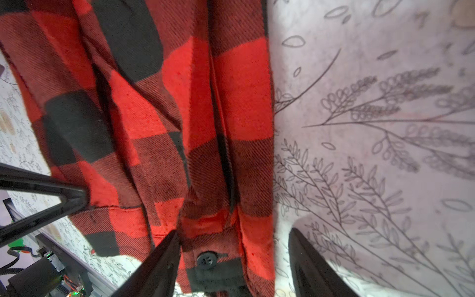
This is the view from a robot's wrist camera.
Where is the cloth at <144, 79> left-right relative to the gripper fingers, and how far?
[A] 4.8 centimeters right
[B] 4.8 centimeters left
Answer: [B] 4.8 centimeters left
Moving forward 2 centimeters along where it's aimed, does the hand stay short of the cloth at <144, 79>?
[A] Yes
[B] No
Answer: [A] Yes
Looking at this wrist-camera photo, should the end effector go up or down to be pointed right at the cloth at <144, 79>?
[A] down
[B] up
Answer: [B] up
